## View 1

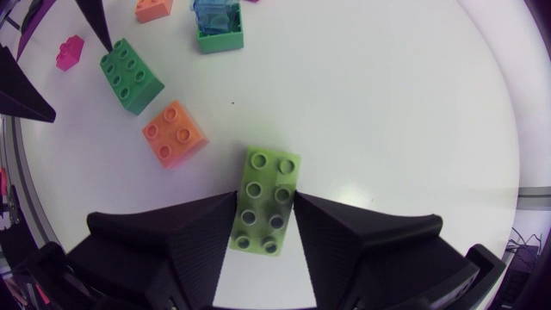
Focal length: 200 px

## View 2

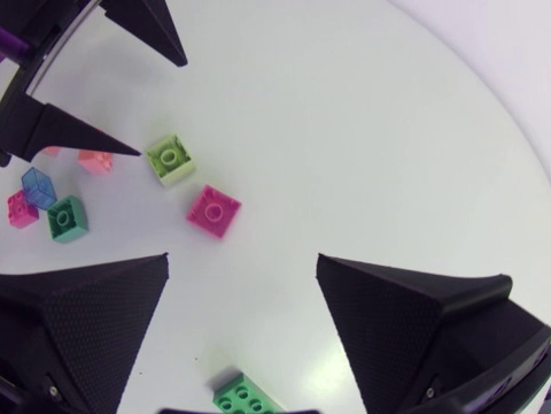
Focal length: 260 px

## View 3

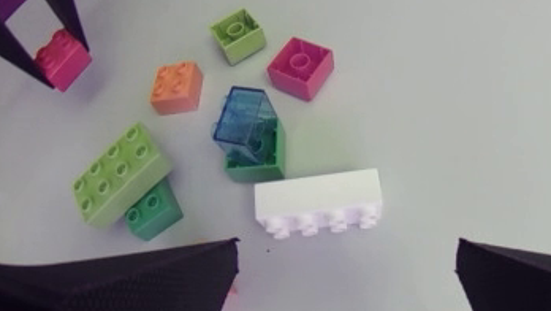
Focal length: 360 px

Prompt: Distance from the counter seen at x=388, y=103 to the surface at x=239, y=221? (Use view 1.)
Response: 15 cm

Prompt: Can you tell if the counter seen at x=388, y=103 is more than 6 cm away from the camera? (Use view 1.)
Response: yep

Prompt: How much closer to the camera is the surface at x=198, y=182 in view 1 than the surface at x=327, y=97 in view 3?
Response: 11 cm

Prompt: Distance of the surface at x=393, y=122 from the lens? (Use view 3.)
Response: 22 cm

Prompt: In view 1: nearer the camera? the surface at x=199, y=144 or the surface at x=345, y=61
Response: the surface at x=199, y=144

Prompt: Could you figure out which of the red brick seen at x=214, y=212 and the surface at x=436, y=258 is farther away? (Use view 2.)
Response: the surface at x=436, y=258

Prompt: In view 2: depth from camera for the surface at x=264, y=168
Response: 23 cm

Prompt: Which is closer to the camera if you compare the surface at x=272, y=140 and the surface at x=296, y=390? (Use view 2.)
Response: the surface at x=296, y=390

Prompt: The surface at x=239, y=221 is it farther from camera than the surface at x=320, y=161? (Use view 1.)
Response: nope

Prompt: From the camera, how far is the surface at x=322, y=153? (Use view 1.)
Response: 13 cm

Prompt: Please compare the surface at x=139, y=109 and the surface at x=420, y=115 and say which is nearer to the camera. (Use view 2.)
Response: the surface at x=139, y=109

